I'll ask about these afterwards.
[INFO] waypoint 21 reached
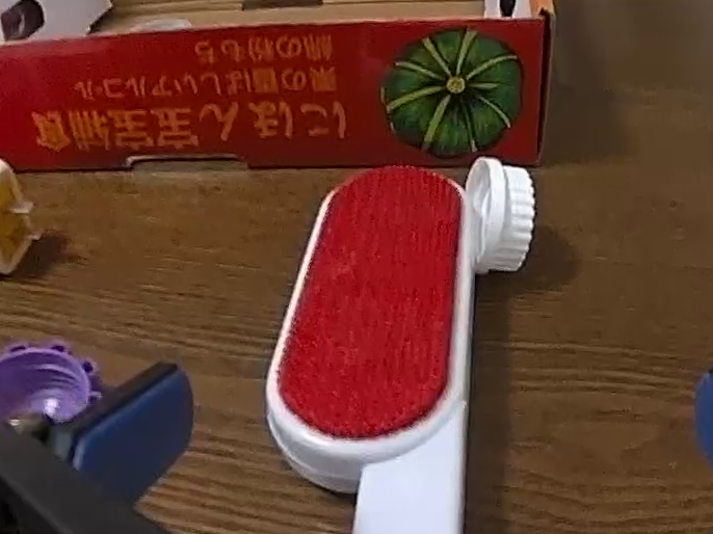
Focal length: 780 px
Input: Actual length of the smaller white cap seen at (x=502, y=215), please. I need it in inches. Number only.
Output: 1.5
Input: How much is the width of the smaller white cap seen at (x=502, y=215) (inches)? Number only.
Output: 0.9
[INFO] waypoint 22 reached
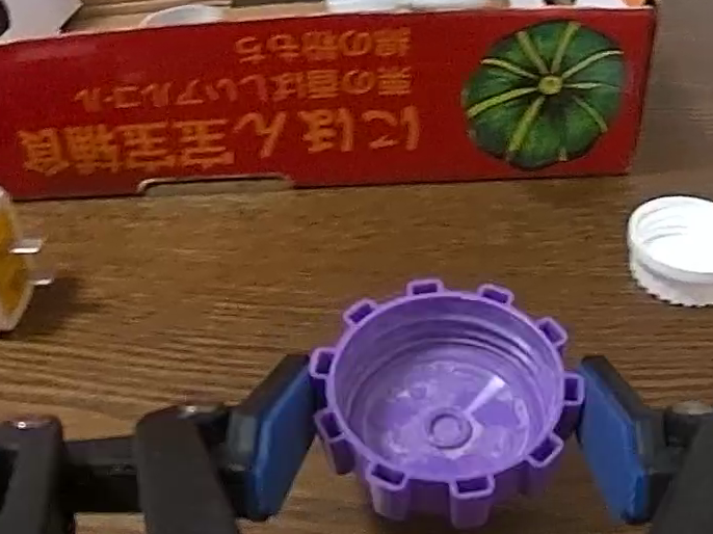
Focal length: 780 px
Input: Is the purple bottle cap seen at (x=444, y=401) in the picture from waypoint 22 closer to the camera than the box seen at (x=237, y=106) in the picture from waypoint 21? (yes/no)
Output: Yes.
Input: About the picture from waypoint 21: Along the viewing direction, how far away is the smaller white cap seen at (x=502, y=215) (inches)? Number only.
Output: 10.0
